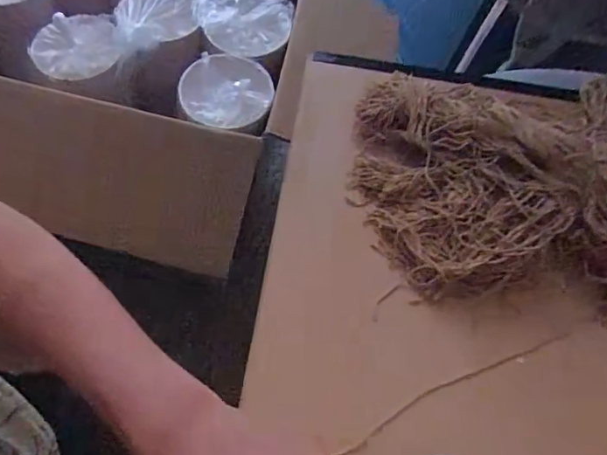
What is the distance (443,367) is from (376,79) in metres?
0.325

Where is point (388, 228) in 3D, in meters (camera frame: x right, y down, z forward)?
(0.081, -0.002, 0.513)

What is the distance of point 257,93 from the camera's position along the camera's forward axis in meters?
0.831

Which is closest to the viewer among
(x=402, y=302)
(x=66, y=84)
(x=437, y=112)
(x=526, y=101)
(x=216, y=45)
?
(x=402, y=302)

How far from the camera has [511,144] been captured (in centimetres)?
51.4

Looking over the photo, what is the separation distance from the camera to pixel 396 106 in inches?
21.91

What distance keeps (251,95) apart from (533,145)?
1.530 feet

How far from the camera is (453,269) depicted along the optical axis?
19.17 inches

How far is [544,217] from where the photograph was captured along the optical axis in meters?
0.493

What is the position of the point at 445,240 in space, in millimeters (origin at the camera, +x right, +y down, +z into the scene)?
(131, 9, 503)

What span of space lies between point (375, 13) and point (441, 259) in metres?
0.548

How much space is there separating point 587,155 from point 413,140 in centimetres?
15.3

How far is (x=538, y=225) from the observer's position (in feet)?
1.615

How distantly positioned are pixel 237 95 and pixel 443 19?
88.8cm

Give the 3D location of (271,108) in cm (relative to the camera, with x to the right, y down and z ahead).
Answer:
(-5.7, -20.3, 81.1)

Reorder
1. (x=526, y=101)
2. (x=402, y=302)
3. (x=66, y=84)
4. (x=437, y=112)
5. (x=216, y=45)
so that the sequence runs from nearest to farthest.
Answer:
(x=402, y=302) < (x=437, y=112) < (x=526, y=101) < (x=66, y=84) < (x=216, y=45)

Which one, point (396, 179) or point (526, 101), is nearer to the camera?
point (396, 179)

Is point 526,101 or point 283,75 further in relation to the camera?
point 283,75

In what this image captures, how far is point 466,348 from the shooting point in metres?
0.477

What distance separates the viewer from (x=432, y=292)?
19.25 inches

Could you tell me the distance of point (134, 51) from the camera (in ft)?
2.611

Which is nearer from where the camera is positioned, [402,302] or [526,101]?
[402,302]

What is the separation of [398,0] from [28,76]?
112.0 cm
